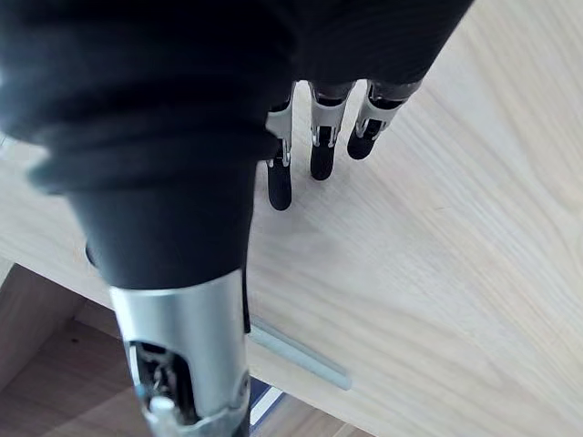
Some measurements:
What's the distance to pixel (x=372, y=144) from the camera position? Measure in cm. Answer in a sentence. -> Seen from the camera, pixel (x=372, y=144) lies at a depth of 13.9cm.
The small metal handle @ (x=301, y=355) to pixel (x=372, y=144), how far? Measure in cm. Answer in a sentence. -> The actual distance between the small metal handle @ (x=301, y=355) and pixel (x=372, y=144) is close to 16.3cm.
Which is at less depth: pixel (x=434, y=357) or the small metal handle @ (x=301, y=355)? Answer in a sentence. -> Of pixel (x=434, y=357) and the small metal handle @ (x=301, y=355), nearest the camera position is the small metal handle @ (x=301, y=355).
Estimate the true distance between pixel (x=448, y=422) and pixel (x=434, y=357). Measure in cm. Answer in a sentence. -> Pixel (x=448, y=422) and pixel (x=434, y=357) sit about 7.7cm from each other.
How much distance lies between pixel (x=373, y=108) and pixel (x=435, y=324), point to point? Measure in cm. Answer in a sentence. -> Pixel (x=373, y=108) and pixel (x=435, y=324) sit about 20.9cm from each other.
Pixel (x=435, y=324): how much farther than pixel (x=236, y=308)? Measure in cm. Answer in a sentence. -> Measured from the camera, pixel (x=435, y=324) sits behind pixel (x=236, y=308) by 17.2cm.
